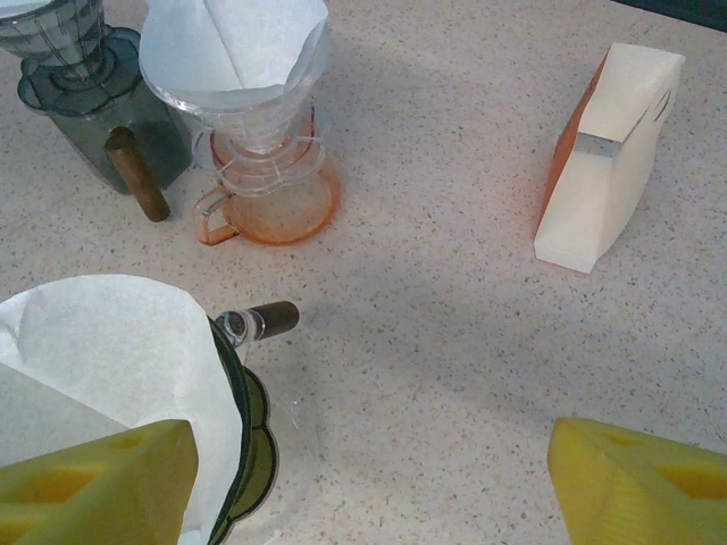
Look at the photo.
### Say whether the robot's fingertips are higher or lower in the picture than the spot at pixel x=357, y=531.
Higher.

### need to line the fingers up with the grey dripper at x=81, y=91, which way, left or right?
left

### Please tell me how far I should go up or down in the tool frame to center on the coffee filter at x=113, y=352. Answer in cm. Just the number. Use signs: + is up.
-2.4

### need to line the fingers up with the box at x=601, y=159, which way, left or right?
right

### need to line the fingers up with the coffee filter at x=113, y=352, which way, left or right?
left

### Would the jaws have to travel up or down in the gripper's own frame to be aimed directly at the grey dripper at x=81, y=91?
up

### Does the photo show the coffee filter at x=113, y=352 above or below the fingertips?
Above.

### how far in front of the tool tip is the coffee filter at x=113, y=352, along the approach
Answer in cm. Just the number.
6.4

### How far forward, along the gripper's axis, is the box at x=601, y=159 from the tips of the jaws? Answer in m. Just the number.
0.346

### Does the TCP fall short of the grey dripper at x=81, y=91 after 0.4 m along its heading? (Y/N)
N.

